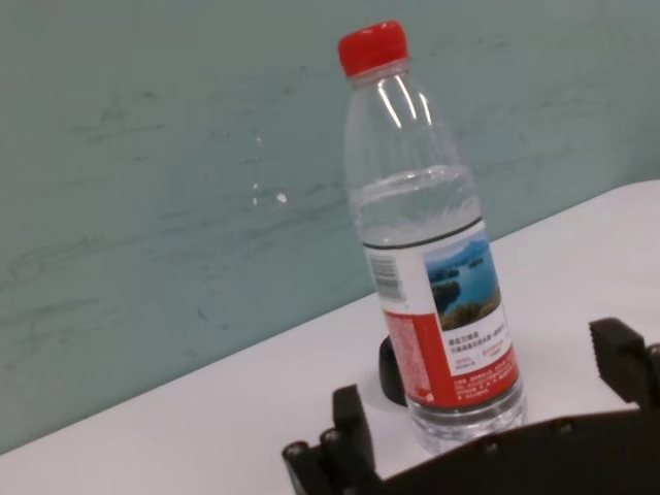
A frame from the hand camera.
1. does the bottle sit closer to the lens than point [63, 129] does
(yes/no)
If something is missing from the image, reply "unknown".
yes
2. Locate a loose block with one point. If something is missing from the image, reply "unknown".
unknown
